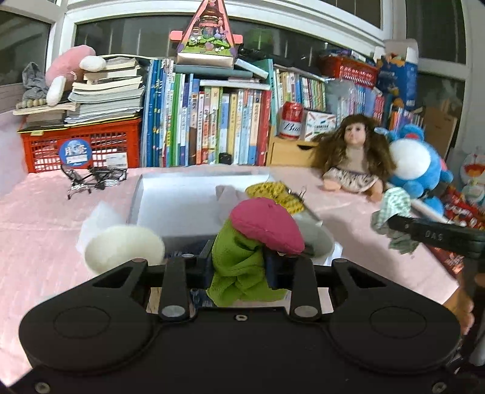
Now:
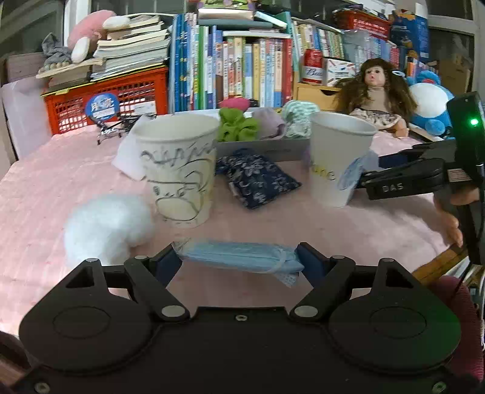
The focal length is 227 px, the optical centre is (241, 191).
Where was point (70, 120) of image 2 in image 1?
[45, 160]
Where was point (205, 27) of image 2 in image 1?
[182, 75]
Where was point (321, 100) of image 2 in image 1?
[296, 155]
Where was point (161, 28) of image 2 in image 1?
[137, 73]
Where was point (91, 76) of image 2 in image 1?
[66, 120]
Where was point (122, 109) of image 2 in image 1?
[94, 157]
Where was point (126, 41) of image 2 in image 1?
[100, 86]
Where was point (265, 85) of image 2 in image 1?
[240, 138]
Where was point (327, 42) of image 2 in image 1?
[310, 92]
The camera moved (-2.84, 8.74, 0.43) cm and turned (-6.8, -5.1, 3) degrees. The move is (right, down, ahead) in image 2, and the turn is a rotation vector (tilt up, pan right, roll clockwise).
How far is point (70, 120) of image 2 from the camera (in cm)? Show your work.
In image 1: (45, 160)
Lens distortion: too large to triangulate
Depth ≈ 48.1 cm
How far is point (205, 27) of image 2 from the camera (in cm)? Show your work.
In image 1: (182, 75)
Lens distortion: too large to triangulate
Depth ≈ 48.9 cm
